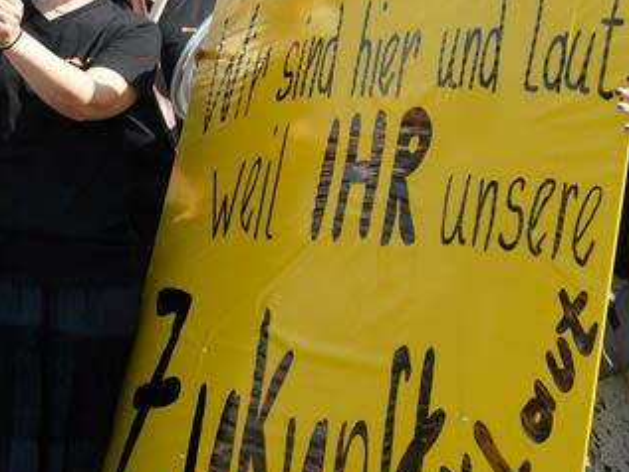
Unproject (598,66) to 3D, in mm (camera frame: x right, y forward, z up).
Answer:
(549, 8285, 328)

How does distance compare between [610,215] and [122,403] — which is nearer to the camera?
[610,215]

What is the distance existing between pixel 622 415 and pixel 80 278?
1607mm

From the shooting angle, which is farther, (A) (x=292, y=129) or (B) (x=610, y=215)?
(A) (x=292, y=129)

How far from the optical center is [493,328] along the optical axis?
848cm

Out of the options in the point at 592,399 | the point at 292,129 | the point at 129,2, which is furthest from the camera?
the point at 129,2

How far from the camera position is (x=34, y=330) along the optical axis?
10.0 m

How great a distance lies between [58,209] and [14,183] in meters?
0.13

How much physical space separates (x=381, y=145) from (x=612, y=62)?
3.35 feet

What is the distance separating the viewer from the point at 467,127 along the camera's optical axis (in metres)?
8.79

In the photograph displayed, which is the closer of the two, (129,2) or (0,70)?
(0,70)

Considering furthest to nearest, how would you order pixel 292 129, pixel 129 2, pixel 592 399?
pixel 129 2, pixel 292 129, pixel 592 399

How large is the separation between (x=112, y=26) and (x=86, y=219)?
0.46 m

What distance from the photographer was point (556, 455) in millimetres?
8116

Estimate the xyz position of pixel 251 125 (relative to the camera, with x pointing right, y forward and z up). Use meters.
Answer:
(-0.15, 9.89, 0.25)

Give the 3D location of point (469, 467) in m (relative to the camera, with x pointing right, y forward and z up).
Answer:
(0.31, 8.45, -0.46)

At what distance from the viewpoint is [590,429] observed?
8.22 metres

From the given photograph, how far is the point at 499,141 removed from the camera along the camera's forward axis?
8646mm

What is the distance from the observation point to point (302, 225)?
9.48 m

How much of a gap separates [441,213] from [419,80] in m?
0.36

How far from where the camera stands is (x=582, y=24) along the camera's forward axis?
330 inches

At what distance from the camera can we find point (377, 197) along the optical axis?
9.12 m

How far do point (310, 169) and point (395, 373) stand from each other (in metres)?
0.81
